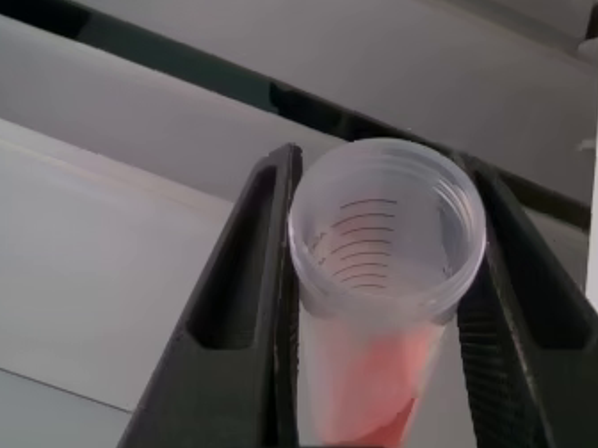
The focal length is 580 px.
### Looking at this photo, would you say the surface at column 48, row 123 is nearer to the camera than the surface at column 406, row 98? (Y/N)
Y

### What's the length of the vector from the surface at column 406, row 98 to the surface at column 365, row 258 in cm?
150.5 cm

### Depth of the surface at column 182, row 164 from the viewer in cm?
113.4 cm

### As seen in the photo, which lies farther from the camera: the surface at column 61, row 251 or the surface at column 102, row 15?
The surface at column 102, row 15

### What is the distance between the camera and the surface at column 11, row 281 in cm?
96.9 cm

### Is the surface at column 365, row 258 in excess of 30 cm from the lens? (Y/N)
N

### Give the 3D distance separating the surface at column 11, row 281 and the surface at column 61, row 251. Answer in cm.
11.1 cm

